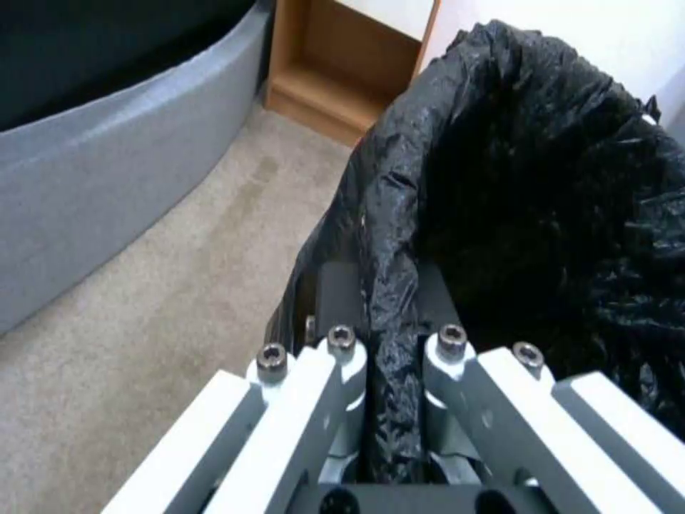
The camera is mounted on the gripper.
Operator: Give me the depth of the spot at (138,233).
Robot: roughly 60.9 cm
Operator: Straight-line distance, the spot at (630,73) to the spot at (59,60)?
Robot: roughly 141.9 cm
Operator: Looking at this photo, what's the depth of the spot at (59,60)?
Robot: roughly 42.9 cm
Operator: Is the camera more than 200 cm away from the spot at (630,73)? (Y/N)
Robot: N
